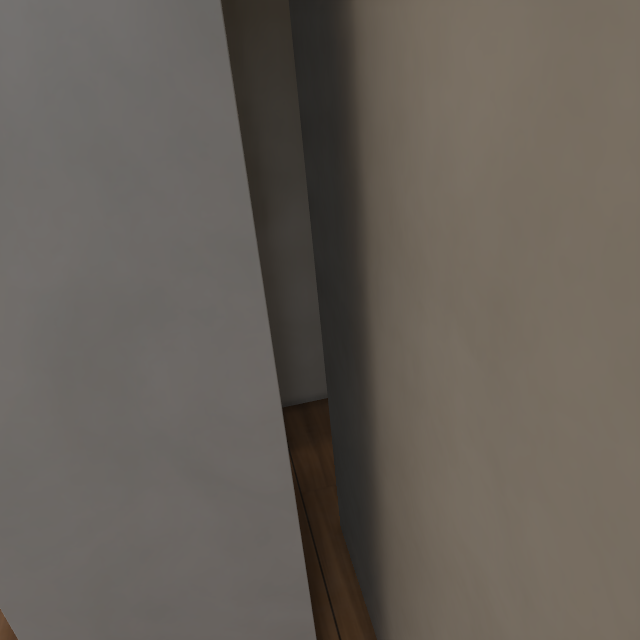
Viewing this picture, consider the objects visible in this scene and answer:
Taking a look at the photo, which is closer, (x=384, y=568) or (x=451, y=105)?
(x=451, y=105)

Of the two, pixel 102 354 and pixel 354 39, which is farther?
pixel 102 354

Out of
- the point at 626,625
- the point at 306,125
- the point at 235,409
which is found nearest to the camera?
the point at 626,625

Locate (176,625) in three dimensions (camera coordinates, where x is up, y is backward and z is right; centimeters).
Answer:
(-53.1, -105.7, -25.0)

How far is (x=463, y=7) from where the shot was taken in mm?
409

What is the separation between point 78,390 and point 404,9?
0.589 metres

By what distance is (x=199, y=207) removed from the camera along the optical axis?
0.703 meters

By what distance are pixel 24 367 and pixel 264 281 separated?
3.674 feet

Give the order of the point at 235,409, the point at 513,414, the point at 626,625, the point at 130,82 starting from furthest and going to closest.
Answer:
the point at 235,409 > the point at 130,82 > the point at 513,414 > the point at 626,625

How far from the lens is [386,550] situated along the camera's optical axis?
3.443ft

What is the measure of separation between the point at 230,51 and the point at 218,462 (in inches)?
42.20

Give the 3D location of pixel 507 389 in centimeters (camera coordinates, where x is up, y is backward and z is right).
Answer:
(-5.2, -45.4, 14.0)

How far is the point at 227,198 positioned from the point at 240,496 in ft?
1.565

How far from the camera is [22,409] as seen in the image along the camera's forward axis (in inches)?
30.75

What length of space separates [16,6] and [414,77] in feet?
1.245

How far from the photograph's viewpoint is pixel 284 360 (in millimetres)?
1999

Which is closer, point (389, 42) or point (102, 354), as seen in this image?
point (389, 42)

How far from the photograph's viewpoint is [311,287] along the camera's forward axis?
1887mm

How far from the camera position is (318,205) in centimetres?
106.7

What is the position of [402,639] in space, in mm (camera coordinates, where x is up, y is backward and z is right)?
(-557, -1059, 144)

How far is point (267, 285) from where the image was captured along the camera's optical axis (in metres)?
1.850

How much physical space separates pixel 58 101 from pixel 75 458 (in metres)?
0.473

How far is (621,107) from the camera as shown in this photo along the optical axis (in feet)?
0.914
